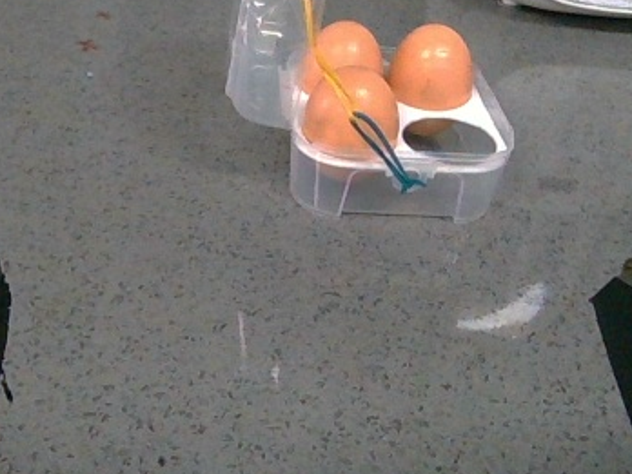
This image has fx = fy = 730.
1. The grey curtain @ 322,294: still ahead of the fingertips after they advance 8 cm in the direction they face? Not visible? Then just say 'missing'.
missing
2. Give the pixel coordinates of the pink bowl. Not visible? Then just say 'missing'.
missing
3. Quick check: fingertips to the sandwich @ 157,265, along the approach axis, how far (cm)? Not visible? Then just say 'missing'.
missing
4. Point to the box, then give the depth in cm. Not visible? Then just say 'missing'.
458,175, 31.4 cm
